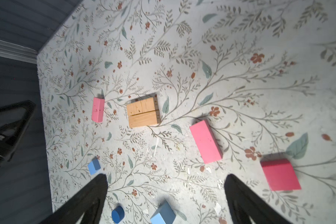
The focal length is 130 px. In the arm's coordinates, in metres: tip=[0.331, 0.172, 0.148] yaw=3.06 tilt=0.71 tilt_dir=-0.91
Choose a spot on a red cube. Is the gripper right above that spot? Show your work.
Red cube: pixel (280, 174)
Going straight down, the gripper lands at: (203, 145)
Error right in the image ≈ 0.092 m
Error up in the image ≈ -0.024 m
Image right, in the arm's axes = (cos(yaw), sin(yaw)) = (cos(3.06), sin(3.06)) = (-0.997, 0.082)
Image up, in the arm's axes = (-sin(yaw), cos(yaw)) = (-0.082, -0.997)
Move = error right × image right + error up × image up = 0.092 × (-0.997, 0.082) + (-0.024) × (-0.082, -0.997) = (-0.090, 0.031) m
Target = tip + move = (0.331, 0.172) + (-0.090, 0.031) = (0.241, 0.203) m
Length of the move = √((-0.090)² + 0.031²) = 0.095 m
Lined up (within 0.02 m)? 0.095 ≥ 0.02, so no
